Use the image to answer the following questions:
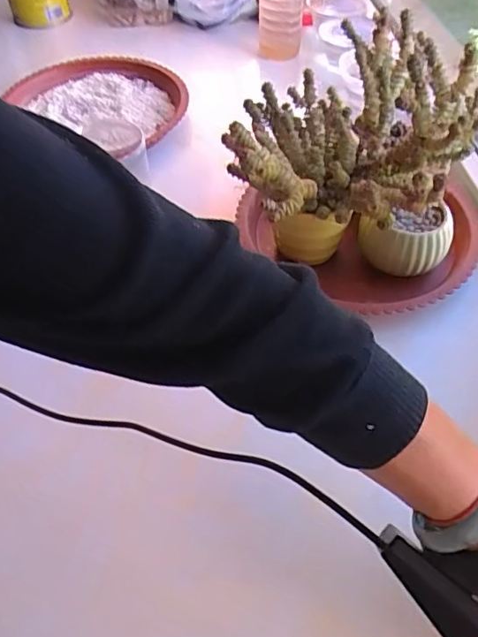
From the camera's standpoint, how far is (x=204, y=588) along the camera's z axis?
0.38 meters

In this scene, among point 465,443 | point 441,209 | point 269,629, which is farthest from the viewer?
point 441,209

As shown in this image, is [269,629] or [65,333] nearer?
[65,333]

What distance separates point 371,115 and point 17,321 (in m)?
0.39

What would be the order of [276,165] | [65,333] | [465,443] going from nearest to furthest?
1. [65,333]
2. [465,443]
3. [276,165]

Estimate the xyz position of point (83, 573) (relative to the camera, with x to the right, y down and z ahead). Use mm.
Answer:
(-108, 178, 390)

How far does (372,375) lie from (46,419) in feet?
0.89

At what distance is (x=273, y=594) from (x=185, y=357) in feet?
0.67

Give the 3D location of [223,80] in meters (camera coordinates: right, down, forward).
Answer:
(-0.025, -0.391, 0.894)

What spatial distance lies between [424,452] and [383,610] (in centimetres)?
15.0

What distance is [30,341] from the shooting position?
0.28m

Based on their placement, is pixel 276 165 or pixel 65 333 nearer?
pixel 65 333

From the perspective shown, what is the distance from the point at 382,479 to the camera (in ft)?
1.01

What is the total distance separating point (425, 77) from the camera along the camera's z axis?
1.376 feet

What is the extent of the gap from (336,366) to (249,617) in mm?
211

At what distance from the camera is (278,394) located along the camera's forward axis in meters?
0.27

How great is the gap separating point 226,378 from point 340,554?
0.18 metres

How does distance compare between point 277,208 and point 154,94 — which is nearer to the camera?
point 277,208

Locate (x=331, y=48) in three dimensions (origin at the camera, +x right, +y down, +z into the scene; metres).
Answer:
(0.132, -0.385, 0.769)

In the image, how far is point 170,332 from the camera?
0.841ft

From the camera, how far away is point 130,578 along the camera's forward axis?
38.7cm

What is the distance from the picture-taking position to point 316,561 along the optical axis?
1.225ft

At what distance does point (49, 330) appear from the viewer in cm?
26.5
